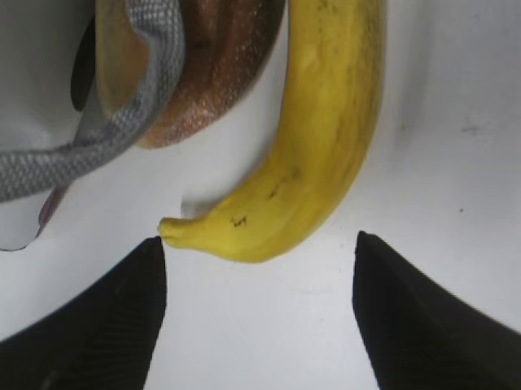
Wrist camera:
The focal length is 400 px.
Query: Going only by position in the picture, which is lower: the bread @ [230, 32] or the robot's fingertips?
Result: The robot's fingertips
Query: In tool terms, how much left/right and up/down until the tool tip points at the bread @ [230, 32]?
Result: Left by 0.4 inches / up by 2.4 inches
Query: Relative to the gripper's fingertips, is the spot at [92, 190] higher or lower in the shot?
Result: Higher
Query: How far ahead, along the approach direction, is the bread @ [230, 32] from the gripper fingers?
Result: 2.4 inches
